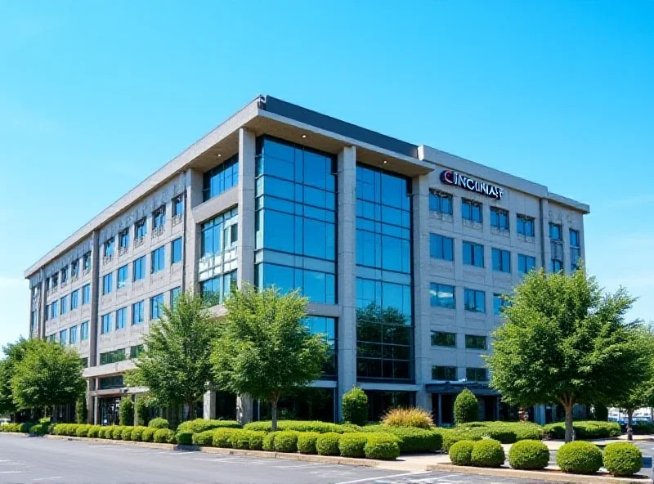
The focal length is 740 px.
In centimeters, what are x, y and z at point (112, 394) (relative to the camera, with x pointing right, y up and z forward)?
(-1708, -1214, 5928)

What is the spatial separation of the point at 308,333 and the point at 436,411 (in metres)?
15.2

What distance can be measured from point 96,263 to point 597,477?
53.2m

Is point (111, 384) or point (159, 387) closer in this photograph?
point (159, 387)

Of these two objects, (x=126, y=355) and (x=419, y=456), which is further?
(x=126, y=355)

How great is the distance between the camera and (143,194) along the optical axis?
181 ft

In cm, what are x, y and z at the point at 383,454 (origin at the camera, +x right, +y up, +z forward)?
(199, -744, 2612)

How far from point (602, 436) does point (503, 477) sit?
27447mm

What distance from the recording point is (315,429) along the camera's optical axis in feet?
110

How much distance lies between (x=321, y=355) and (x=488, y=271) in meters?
21.7

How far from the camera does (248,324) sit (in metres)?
34.1

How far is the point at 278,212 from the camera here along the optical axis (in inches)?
1641

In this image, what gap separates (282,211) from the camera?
137 ft

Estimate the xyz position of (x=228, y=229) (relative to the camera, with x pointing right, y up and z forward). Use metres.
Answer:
(-5.79, 0.74, 43.78)

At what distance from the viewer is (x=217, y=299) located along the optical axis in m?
44.0

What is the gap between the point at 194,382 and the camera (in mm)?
39281

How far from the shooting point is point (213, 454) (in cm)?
3148

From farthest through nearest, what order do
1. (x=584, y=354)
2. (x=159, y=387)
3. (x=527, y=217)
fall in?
(x=527, y=217), (x=159, y=387), (x=584, y=354)

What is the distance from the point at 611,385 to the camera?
84.3 feet

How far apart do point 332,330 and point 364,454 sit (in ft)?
52.6

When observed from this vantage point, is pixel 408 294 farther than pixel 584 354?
Yes

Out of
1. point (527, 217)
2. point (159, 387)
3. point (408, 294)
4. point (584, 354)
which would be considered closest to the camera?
point (584, 354)

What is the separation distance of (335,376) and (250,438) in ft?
38.5
